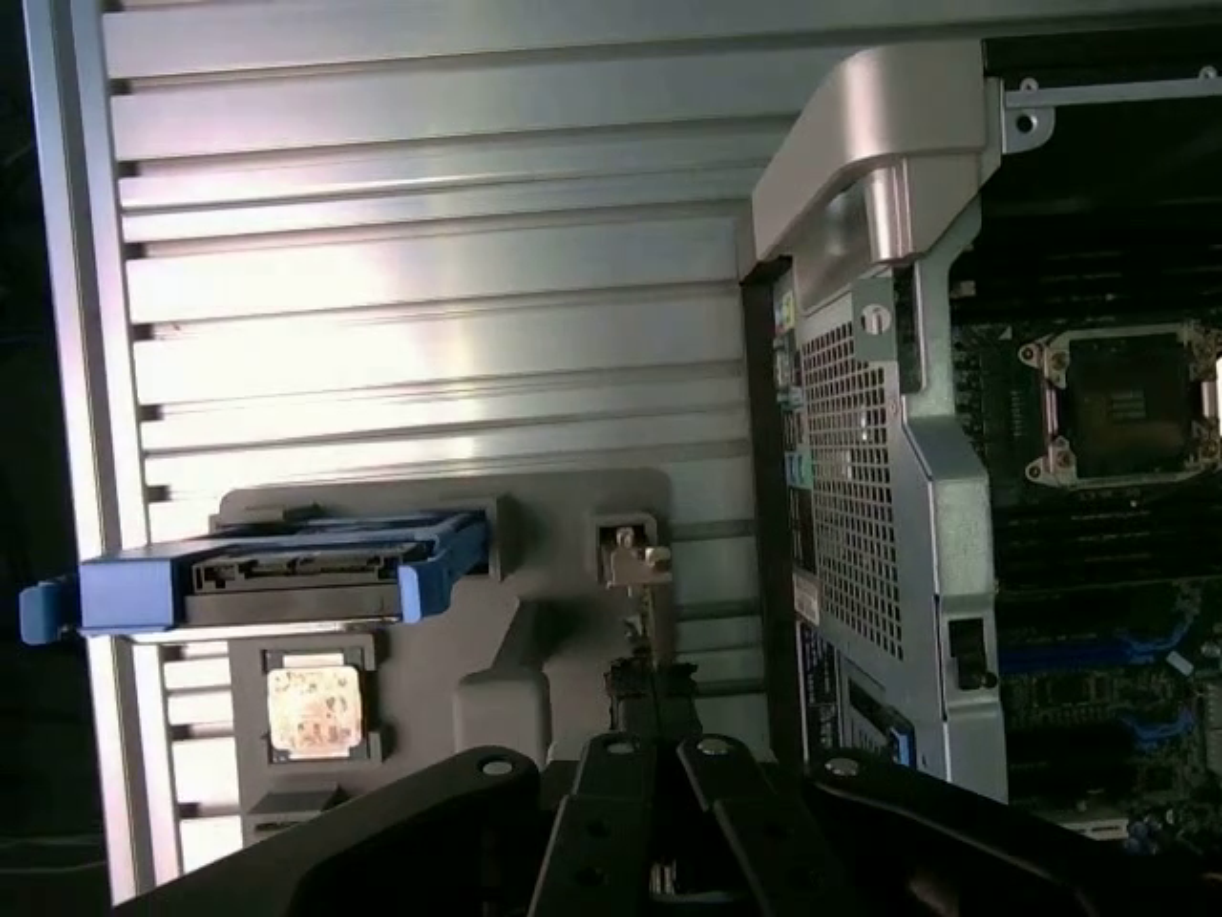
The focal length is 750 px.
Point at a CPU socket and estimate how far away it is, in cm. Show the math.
Location: (1131, 392)
Edges: (1118, 329), (1127, 483)
Apparent size = √((1127 − 1118)² + (483 − 329)²) = 154 px
Actual size ≈ 7.3 cm
Depth = focal length × actual size ÷ apparent size = 750 × 7.3 ÷ 154 = 35.6 cm
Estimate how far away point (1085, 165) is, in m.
0.30
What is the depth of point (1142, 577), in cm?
35.4
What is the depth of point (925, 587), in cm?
21.1
